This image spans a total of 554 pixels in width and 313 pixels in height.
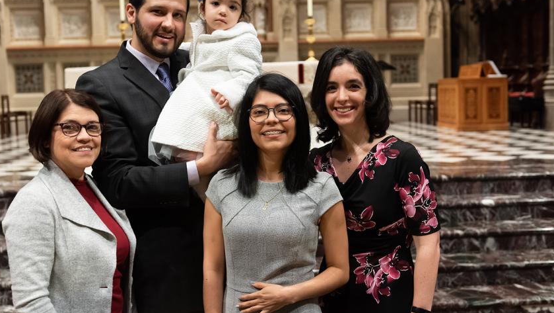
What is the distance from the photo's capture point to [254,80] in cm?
186

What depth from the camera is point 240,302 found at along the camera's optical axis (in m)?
1.85

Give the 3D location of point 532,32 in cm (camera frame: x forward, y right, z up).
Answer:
(1191, 453, 219)

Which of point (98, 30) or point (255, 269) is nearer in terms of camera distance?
point (255, 269)

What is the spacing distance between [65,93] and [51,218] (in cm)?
34

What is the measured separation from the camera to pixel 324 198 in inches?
72.8

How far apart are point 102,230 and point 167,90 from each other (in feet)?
1.84

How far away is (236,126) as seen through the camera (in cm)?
194

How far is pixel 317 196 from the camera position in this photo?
6.05ft

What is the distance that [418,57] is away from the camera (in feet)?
42.3

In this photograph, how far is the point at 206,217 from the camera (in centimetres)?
190

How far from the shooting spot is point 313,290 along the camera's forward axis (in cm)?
184

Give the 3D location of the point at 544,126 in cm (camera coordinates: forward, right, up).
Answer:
(1065, 424, 48)

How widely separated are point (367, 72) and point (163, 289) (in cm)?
92

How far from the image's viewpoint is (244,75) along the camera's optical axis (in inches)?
82.9

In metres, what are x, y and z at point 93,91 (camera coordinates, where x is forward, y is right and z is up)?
(2.02, -0.56, 0.20)

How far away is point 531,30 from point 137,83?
1121 cm

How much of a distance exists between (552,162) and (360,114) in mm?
4388

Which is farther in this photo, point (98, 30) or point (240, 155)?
point (98, 30)

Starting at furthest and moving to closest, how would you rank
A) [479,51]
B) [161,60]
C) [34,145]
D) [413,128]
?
1. [479,51]
2. [413,128]
3. [161,60]
4. [34,145]

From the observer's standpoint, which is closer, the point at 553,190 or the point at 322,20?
the point at 553,190

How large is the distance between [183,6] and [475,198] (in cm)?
341

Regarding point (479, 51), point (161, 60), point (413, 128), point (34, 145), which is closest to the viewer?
point (34, 145)
